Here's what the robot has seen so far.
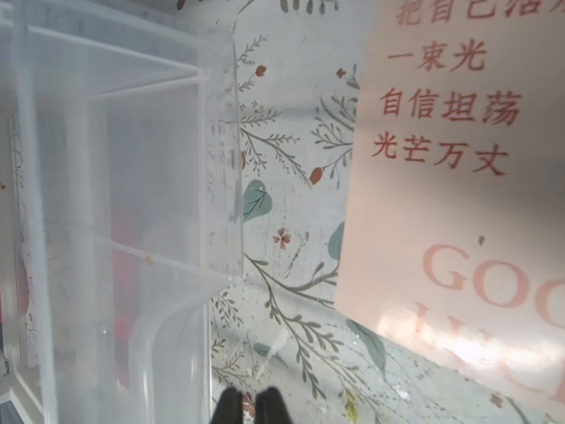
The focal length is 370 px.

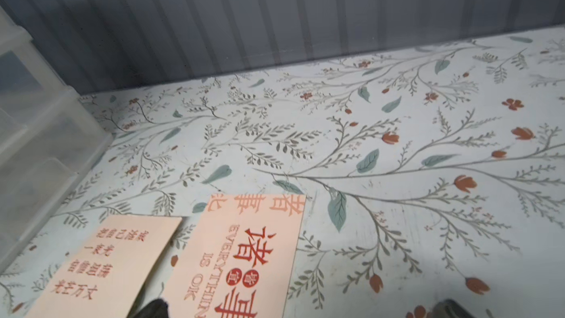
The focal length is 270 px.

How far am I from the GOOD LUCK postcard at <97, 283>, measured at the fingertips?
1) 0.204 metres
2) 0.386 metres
1
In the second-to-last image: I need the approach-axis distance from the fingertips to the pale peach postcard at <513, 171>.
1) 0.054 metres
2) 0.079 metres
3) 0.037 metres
1
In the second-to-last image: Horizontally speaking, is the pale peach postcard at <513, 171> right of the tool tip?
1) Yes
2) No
1
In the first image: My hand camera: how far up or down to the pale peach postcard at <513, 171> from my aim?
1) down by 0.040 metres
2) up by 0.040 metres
2
